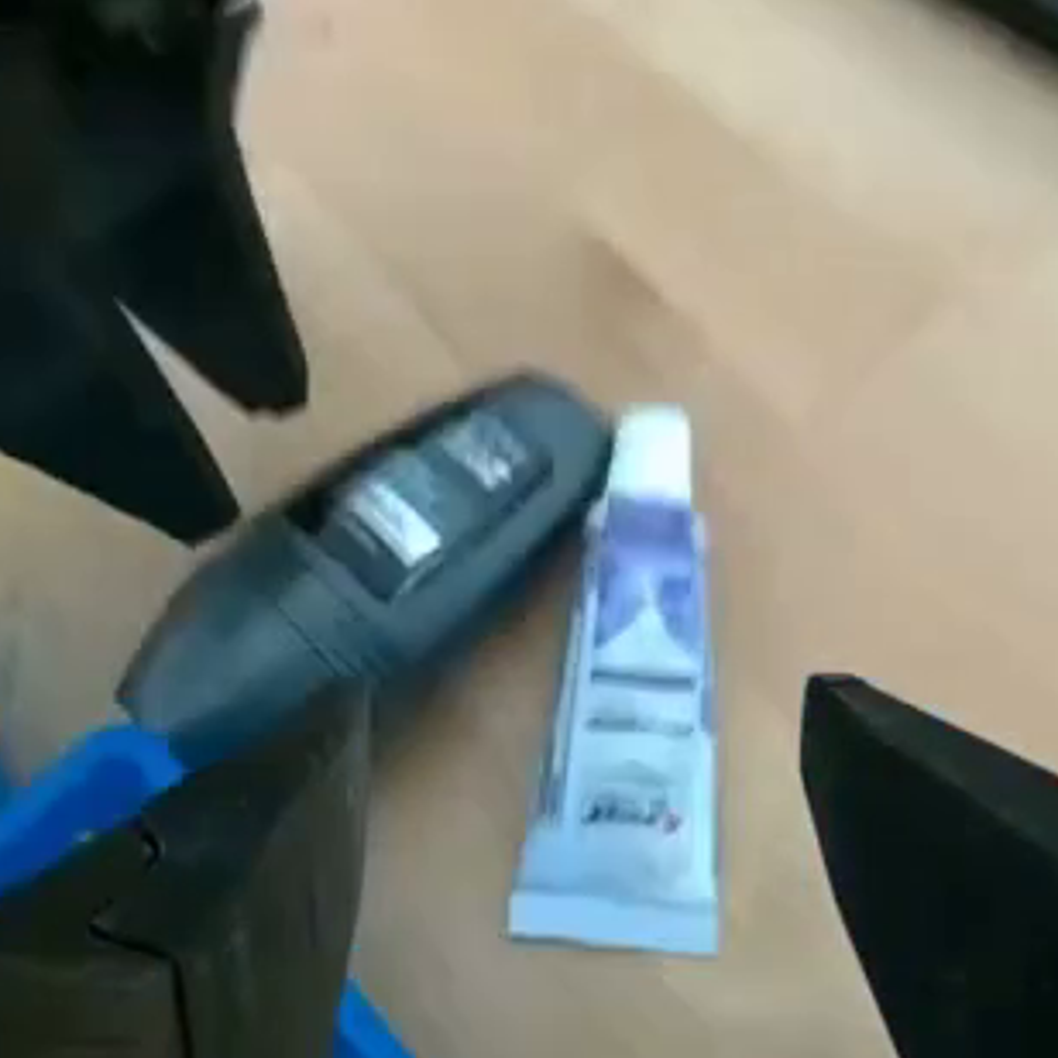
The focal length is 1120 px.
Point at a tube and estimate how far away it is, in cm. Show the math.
Location: (626, 681)
Endpoints: (614, 420), (614, 949)
Size in the image = 949 - 420 = 529 px
Physical size ≈ 10.0 cm
Depth = focal length · physical size / size in the image = 1120 · 10.0 / 529 = 21.2 cm
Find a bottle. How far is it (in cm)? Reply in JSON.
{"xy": [369, 561], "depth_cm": 19.8}
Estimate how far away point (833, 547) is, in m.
0.22
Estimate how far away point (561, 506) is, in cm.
21.6
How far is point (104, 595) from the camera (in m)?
0.25
